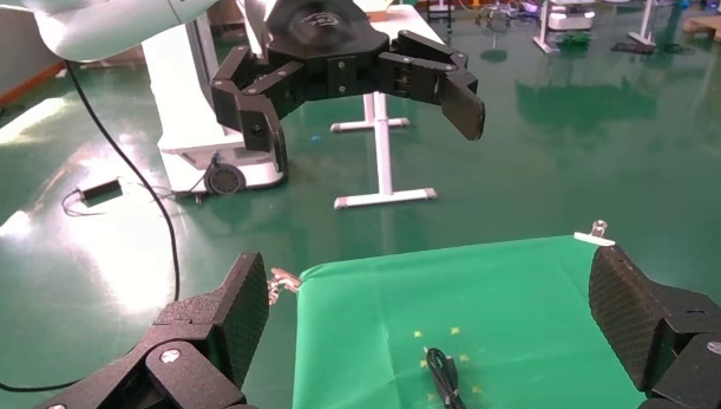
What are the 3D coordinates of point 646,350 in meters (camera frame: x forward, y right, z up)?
(0.111, 0.065, -0.033)

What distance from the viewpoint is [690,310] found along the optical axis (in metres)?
0.108

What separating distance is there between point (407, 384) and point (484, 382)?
107 millimetres

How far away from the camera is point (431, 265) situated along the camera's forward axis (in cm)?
92.4

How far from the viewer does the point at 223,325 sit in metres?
0.114

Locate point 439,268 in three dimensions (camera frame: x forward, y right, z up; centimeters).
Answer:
(91.4, 14.3, -11.6)

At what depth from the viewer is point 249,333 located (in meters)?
0.131

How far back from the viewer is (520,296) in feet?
2.748

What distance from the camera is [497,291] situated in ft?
2.798

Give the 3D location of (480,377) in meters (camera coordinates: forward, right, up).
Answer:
(0.696, 0.169, -0.242)

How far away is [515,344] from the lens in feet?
2.441

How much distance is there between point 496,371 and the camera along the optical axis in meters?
0.702

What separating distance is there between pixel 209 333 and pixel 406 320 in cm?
72.1

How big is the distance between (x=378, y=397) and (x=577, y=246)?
1.661 feet

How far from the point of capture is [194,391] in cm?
9.1

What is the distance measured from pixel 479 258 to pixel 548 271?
124mm

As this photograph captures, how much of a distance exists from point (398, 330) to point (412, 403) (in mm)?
139
